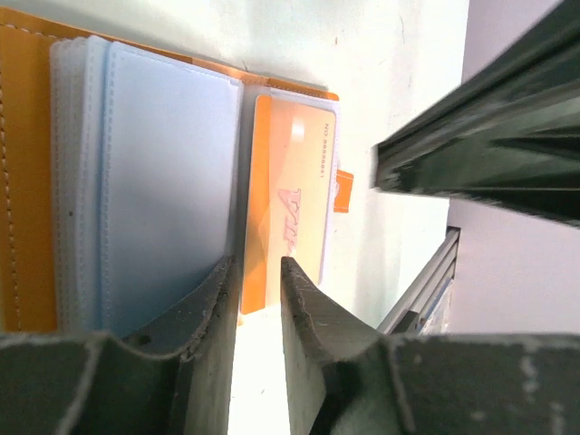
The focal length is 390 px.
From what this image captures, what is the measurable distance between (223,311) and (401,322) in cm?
32.9

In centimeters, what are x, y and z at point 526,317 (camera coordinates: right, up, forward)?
(32.9, -14.0, 56.6)

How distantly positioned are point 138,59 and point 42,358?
0.083 m

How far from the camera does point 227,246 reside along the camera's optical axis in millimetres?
141

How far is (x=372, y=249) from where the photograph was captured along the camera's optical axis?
0.298 meters

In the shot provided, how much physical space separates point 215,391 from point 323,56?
168mm

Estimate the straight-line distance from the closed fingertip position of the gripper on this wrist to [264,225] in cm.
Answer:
1.6

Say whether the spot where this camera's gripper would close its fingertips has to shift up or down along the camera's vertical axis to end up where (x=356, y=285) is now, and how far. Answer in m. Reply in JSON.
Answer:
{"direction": "down", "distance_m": 0.031}

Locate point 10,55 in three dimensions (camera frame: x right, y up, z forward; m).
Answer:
(-0.061, 0.035, 0.080)

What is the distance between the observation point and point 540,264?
53.4 cm

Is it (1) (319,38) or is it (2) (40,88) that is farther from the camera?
(1) (319,38)

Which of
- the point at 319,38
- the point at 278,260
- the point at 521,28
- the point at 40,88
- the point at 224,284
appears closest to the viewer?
the point at 40,88

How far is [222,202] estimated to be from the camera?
0.436 feet

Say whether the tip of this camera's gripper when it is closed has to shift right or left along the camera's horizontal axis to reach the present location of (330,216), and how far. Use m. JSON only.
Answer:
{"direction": "right", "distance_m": 0.032}

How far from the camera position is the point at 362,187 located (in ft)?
0.855

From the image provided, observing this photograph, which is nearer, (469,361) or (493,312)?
(469,361)

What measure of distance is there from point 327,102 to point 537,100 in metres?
0.094

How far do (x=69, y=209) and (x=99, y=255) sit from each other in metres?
0.013

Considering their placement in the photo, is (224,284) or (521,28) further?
(521,28)

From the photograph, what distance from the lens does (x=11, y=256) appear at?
8.5 centimetres

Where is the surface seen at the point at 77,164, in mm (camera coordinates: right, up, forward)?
(-49, 12, 86)

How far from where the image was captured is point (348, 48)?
0.215m

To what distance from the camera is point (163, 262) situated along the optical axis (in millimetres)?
112

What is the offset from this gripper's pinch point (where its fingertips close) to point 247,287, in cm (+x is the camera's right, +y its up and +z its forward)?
(-0.4, -0.9, 0.4)

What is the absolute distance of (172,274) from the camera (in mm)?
116

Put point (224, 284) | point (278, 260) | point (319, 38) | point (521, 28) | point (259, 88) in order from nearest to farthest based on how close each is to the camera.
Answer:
point (224, 284) → point (259, 88) → point (278, 260) → point (319, 38) → point (521, 28)

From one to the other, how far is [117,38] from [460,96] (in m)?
0.095
